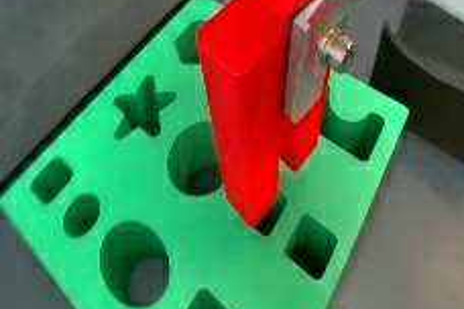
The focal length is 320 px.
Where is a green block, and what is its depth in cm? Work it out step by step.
Location: (123, 186)
Opposite edges: (61, 134), (335, 285)
Size in the image = √((335 - 61)² + (285 - 134)²) = 313 px
Physical size ≈ 23.4 cm
Distance from the camera = focal length × physical size / size in the image = 320 × 23.4 / 313 = 23.9 cm
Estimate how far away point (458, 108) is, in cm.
26.0
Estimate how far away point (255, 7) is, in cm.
12.2
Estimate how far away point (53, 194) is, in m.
0.265
